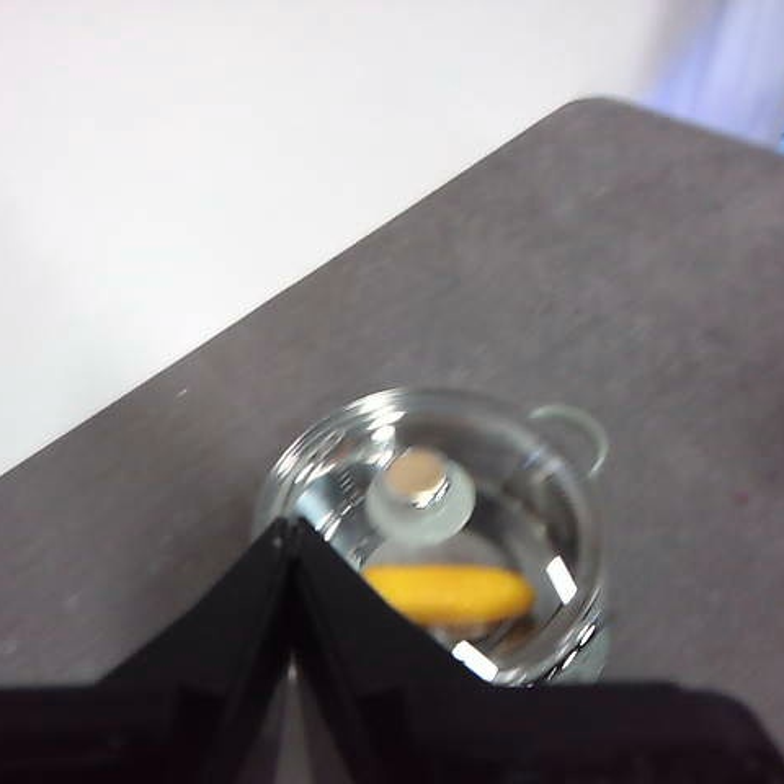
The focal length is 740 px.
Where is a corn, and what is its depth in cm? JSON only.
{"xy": [449, 593], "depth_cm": 53.9}
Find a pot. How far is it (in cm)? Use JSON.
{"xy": [585, 547], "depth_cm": 49.2}
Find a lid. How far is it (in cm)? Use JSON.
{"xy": [441, 498], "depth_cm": 47.8}
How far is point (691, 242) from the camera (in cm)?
84.8
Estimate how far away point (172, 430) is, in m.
0.823
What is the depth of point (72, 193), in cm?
69.7
